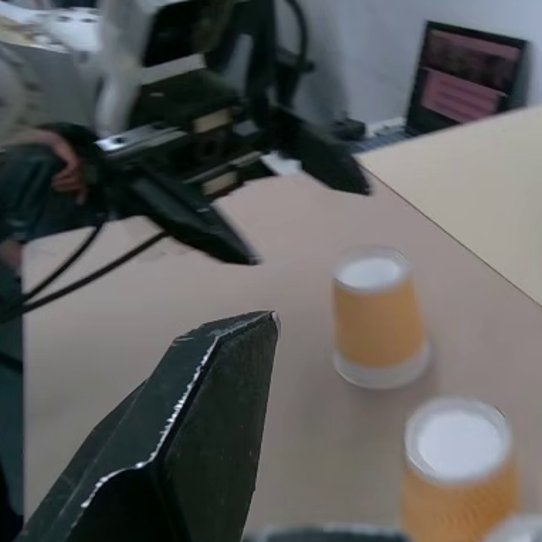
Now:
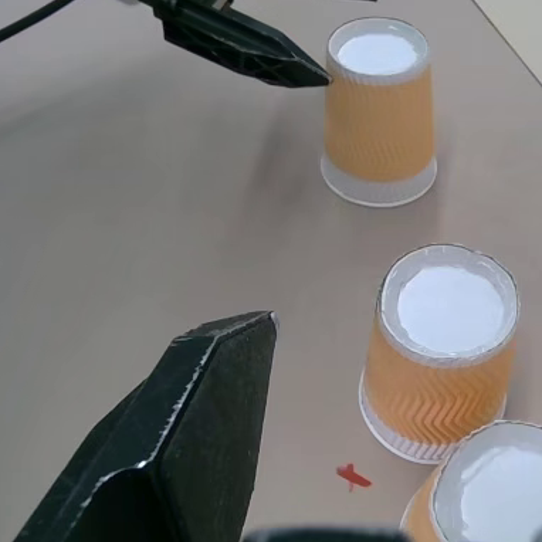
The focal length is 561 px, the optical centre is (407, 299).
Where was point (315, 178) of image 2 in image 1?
[330, 374]
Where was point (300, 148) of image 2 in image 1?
[314, 353]
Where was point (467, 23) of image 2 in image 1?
[430, 239]
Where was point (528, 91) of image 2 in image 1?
[489, 280]
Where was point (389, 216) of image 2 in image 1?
[396, 394]
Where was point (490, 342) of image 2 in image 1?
[494, 461]
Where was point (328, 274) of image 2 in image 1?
[353, 449]
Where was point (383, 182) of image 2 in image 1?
[387, 366]
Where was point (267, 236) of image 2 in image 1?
[297, 426]
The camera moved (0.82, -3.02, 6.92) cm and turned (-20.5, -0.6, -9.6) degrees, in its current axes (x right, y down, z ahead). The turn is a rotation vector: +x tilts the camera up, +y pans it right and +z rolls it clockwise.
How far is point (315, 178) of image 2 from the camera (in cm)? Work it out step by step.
Match in image 1: (330, 374)
Lens distortion: small
With the camera's turn undone = (330, 374) rotated by (20.5, 0.6, 9.6) degrees = (340, 158)
Parallax in x = 340 - 315 = 25 px
Pixels from centre = 340 - 407 = -67 px
Depth = (focal length * move right - pixels from centre * move ahead) / parallax = (561 * 0.82 - (-67) * 6.92) / 25 = (460.02 - (-463.64)) / 25 = 923.66 / 25 = 36.9 cm
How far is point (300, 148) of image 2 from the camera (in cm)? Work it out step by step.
Match in image 1: (314, 353)
Lens distortion: small
With the camera's turn undone = (314, 353) rotated by (20.5, 0.6, 9.6) degrees = (326, 133)
Parallax in x = 326 - 300 = 26 px
Pixels from centre = 326 - 407 = -81 px
Depth = (focal length * move right - pixels from centre * move ahead) / parallax = (561 * 0.82 - (-81) * 6.92) / 26 = (460.02 - (-560.52)) / 26 = 1020.54 / 26 = 39.3 cm
